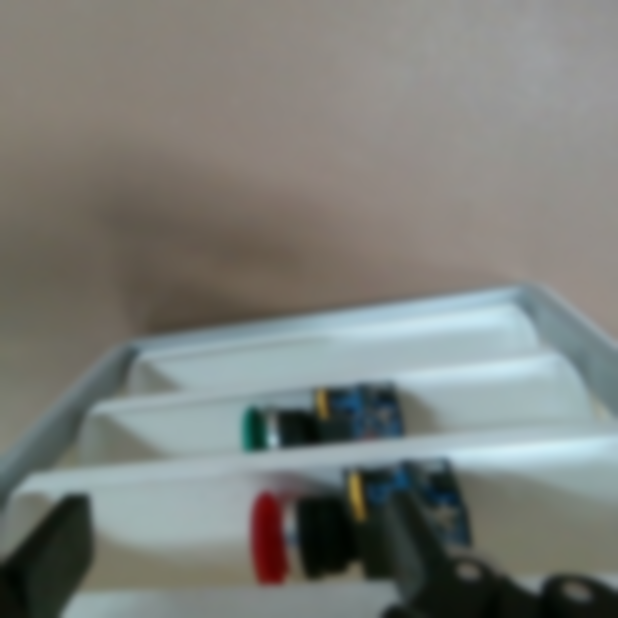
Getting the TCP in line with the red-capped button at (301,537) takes 2.0 cm to the right and 1.7 cm down.
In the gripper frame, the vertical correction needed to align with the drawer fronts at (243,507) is 1.8 cm down.
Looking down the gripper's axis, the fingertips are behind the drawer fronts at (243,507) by 3.2 cm.
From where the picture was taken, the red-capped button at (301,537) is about 17.5 cm away.
